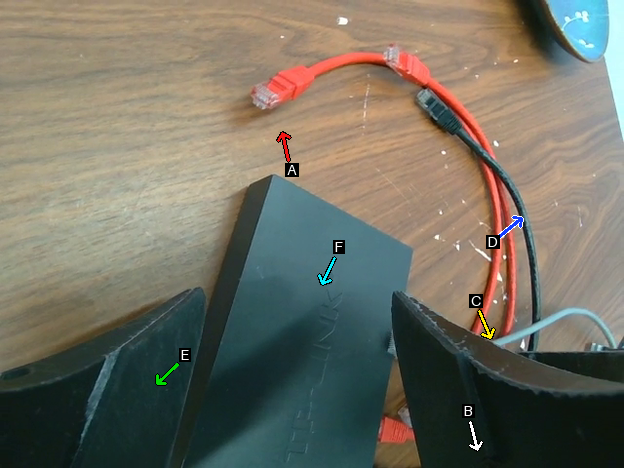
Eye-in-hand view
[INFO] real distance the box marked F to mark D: 9 inches
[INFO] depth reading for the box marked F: 7 inches
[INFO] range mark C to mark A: 9 inches
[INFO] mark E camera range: 4 inches
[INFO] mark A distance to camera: 8 inches
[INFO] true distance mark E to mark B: 3 inches
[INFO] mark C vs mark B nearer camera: Mark B
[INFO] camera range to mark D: 13 inches
